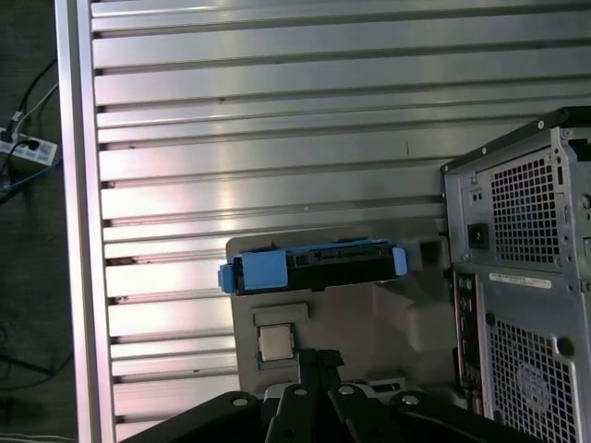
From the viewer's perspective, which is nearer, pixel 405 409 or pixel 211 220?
pixel 405 409

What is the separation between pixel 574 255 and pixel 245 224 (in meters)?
0.273

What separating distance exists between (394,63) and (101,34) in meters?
0.315

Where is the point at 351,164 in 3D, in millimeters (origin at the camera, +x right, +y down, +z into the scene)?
(61, -64, 386)

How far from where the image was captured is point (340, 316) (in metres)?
0.369

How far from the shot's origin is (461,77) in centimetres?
39.1

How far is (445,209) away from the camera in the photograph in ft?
1.258

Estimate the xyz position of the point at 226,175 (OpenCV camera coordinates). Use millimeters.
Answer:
(-69, -52, 382)

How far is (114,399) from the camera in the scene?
369 millimetres

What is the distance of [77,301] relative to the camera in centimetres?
37.0

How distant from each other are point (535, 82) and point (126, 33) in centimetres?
44.4

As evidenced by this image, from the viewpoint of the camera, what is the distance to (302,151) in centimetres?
38.4

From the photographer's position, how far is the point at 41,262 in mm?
1186

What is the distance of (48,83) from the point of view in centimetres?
122.4

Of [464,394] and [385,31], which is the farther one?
[385,31]

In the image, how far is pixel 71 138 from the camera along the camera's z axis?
0.376m

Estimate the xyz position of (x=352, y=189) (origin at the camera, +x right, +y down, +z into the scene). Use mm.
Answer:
(61, -38, 383)

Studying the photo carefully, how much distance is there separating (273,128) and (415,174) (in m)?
0.156

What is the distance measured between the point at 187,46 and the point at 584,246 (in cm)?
38.9

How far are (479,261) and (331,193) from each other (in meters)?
0.157

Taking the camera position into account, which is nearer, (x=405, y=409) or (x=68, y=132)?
(x=405, y=409)

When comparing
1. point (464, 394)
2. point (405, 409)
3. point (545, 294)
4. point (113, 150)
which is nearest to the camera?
point (405, 409)

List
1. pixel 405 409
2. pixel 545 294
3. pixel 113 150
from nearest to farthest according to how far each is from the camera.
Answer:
pixel 405 409, pixel 545 294, pixel 113 150
